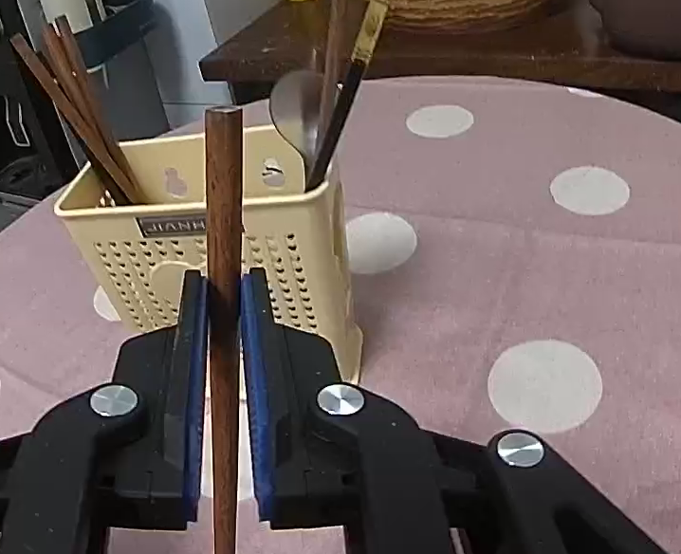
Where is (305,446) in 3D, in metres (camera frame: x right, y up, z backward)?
(-0.004, -0.023, -0.078)

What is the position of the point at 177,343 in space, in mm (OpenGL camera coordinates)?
(-25, -11, -90)

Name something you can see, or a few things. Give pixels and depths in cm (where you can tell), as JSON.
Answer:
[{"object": "single reddish-brown wooden chopstick", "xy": [221, 379]}, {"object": "basket", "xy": [147, 267], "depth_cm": 29.1}]

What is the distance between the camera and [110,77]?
90.0 cm

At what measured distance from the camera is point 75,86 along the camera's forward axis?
293 mm

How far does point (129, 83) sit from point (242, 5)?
0.250m

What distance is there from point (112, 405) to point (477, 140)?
52.5 cm

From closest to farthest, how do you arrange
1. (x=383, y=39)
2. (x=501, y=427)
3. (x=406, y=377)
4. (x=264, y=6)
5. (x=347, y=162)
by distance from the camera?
(x=501, y=427), (x=406, y=377), (x=347, y=162), (x=383, y=39), (x=264, y=6)

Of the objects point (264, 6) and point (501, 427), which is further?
point (264, 6)

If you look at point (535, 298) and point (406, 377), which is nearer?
point (406, 377)

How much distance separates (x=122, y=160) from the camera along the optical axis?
12.53 inches

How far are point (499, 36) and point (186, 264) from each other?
2.022 ft

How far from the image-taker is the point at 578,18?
2.390ft

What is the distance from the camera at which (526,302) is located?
390 mm

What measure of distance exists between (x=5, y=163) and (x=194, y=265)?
96.0cm

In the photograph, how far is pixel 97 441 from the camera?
6.6cm

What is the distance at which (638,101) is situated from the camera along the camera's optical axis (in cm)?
66.7

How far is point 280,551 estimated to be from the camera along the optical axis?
0.933ft
